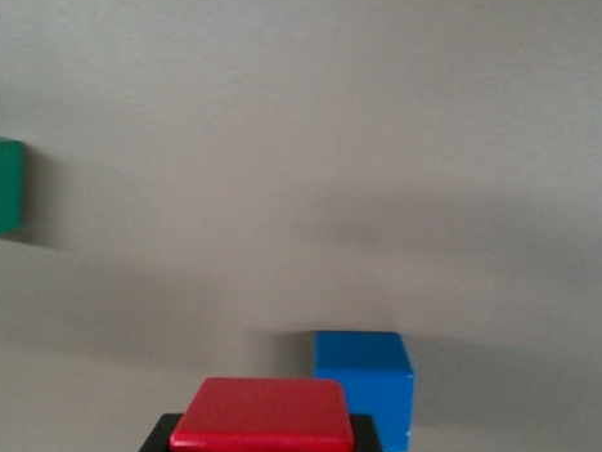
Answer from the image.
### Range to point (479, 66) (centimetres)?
Estimated at 25.1 cm.

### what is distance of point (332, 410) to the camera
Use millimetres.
Roughly 146 mm.

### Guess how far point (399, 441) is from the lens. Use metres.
About 0.240 m from the camera.

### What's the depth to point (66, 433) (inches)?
It's roughly 11.9 in from the lens.

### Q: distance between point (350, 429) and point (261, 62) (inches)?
It comes to 7.3 in.

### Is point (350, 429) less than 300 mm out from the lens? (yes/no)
yes

